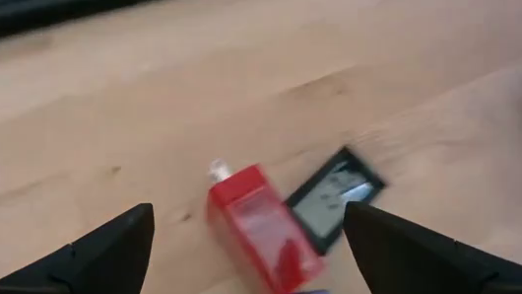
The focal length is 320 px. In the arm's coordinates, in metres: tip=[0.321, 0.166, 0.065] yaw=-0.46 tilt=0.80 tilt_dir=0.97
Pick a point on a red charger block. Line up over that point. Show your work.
Red charger block: at (260, 234)
Spot straight below the gripper: (229, 235)
Offset right in the image ~ 0.013 m
Offset up in the image ~ 0.000 m
Image right, in the arm's axes = (cos(yaw), sin(yaw)) = (cos(-0.46), sin(-0.46)) = (0.896, -0.444)
Image up, in the arm's axes = (-sin(yaw), cos(yaw)) = (0.444, 0.896)
Move = offset right * image right + offset up * image up = 0.013 * (0.896, -0.444) + 0.000 * (0.444, 0.896) = (0.012, -0.006) m
Goal = tip + move = (0.321, 0.166) + (0.012, -0.006) = (0.333, 0.160) m
Distance to move = sqrt(0.012**2 + (-0.006)**2) = 0.013 m
Lined up already (within 0.02 m)? 0.013 < 0.02, so yes
